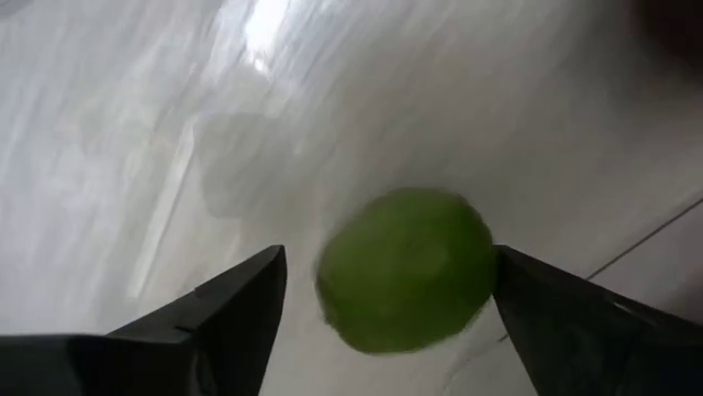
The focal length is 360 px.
The distance from the camera to the round green fruit at pixel (406, 270) is 105 millimeters.
From the lens, the surface at (154, 345) is about 49 millimeters away.
The camera sees the surface at (662, 270) at a depth of 146 millimeters.
The surface at (256, 65) appears at a camera distance of 111 millimeters.
Looking through the camera, the surface at (328, 145) is about 121 millimeters away.
The surface at (256, 65) and the round green fruit at pixel (406, 270) sit about 78 millimeters from each other.
The picture puts the surface at (516, 48) at a depth of 113 millimeters.
